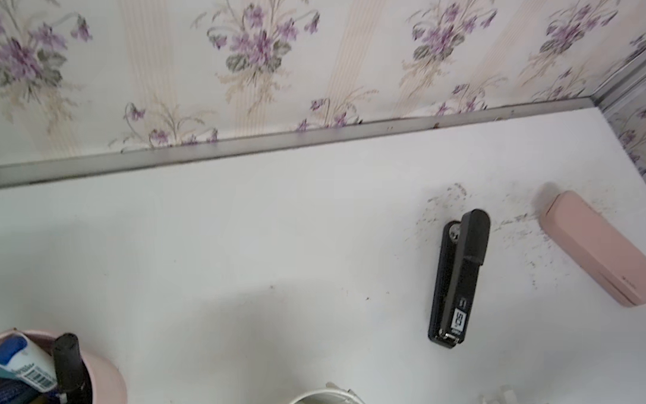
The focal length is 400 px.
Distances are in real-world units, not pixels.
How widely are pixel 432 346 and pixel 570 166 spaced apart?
383 mm

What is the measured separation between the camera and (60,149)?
0.446 metres

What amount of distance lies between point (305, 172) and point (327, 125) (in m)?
0.094

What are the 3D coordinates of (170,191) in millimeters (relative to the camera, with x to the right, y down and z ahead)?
(-171, -11, 453)

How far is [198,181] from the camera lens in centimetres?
46.7

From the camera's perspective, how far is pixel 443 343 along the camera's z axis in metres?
0.445

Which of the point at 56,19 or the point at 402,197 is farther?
the point at 402,197

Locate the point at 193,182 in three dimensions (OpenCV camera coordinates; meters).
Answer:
(-0.149, -0.021, 0.464)

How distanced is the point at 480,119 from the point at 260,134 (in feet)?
1.174

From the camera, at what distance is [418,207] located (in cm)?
52.5

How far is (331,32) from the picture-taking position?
17.13 inches

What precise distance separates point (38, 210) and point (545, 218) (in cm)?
61.6

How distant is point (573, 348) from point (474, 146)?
0.283 metres

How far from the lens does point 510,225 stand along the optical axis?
0.550 metres

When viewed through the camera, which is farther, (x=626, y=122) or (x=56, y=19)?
(x=626, y=122)

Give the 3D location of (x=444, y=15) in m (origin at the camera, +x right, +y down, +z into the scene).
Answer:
(0.142, -0.203, 0.466)

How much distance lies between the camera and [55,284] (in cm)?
38.5

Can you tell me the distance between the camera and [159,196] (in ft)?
1.466

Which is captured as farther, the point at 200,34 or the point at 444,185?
the point at 444,185

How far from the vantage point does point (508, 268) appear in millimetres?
520

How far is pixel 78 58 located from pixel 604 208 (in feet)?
2.330

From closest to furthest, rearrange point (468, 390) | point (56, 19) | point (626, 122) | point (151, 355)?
point (56, 19) → point (151, 355) → point (468, 390) → point (626, 122)

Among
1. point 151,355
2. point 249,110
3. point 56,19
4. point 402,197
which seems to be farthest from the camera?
point 402,197
